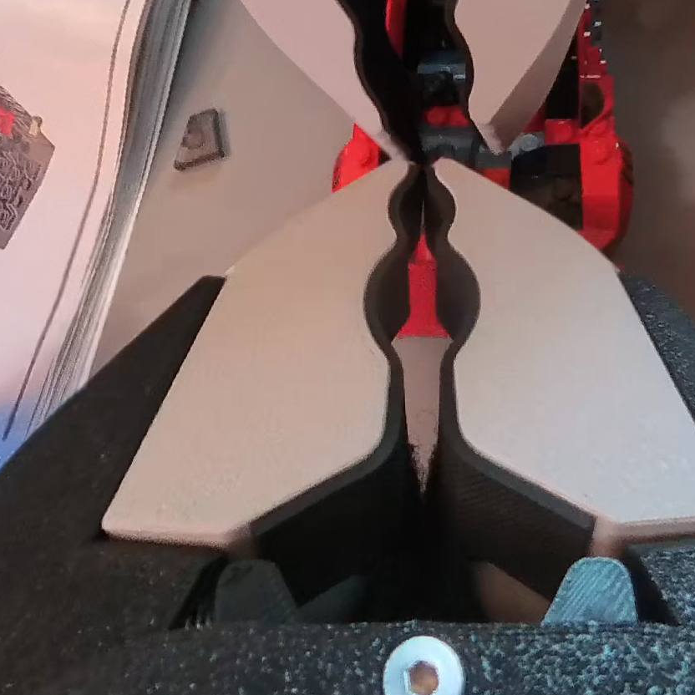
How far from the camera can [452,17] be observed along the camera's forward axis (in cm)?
11.3

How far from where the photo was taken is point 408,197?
0.114m

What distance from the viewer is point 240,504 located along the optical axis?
0.238 feet

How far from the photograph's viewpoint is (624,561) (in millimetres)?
65

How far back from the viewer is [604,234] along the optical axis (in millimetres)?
143

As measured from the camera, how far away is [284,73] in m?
0.199
